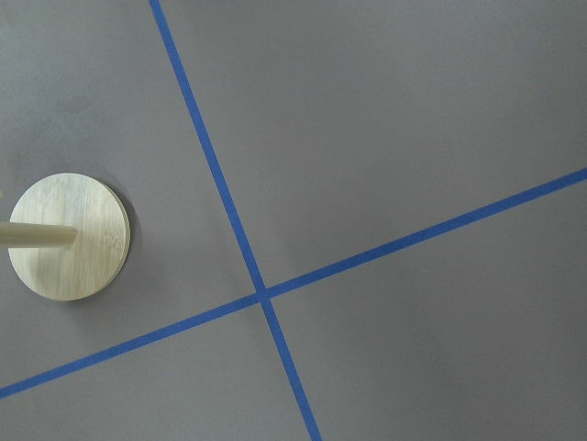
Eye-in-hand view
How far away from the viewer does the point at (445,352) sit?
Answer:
Around 40 cm
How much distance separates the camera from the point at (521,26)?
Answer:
Around 40 cm
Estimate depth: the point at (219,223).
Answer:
Around 42 cm
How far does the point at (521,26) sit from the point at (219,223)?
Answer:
Around 34 cm
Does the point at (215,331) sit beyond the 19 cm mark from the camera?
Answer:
Yes
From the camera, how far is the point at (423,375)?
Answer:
Around 40 cm
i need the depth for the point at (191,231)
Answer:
Around 43 cm
